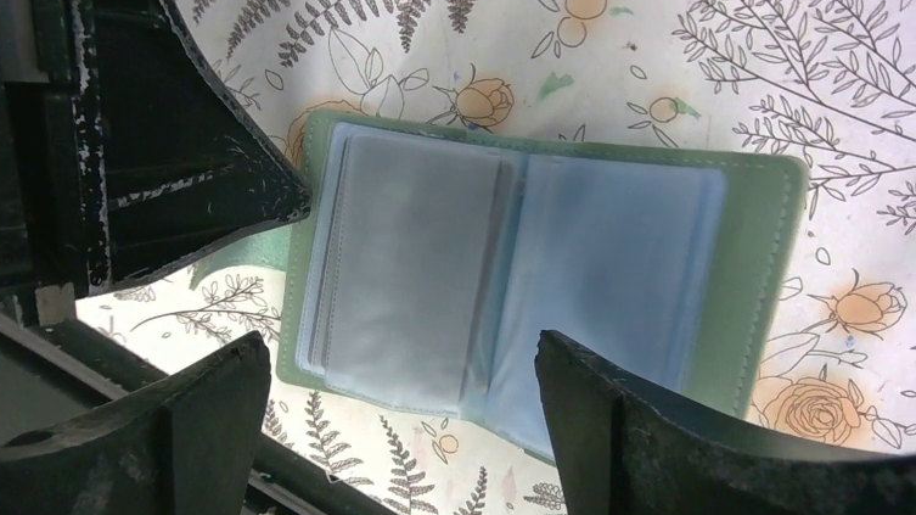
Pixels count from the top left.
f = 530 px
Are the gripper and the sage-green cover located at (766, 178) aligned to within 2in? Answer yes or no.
No.

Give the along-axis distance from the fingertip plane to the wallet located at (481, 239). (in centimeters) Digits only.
4.1

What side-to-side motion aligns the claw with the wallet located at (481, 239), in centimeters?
2.6 to the right

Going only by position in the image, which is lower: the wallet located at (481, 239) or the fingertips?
The fingertips.

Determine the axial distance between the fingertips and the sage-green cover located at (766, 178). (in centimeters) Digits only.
1.3

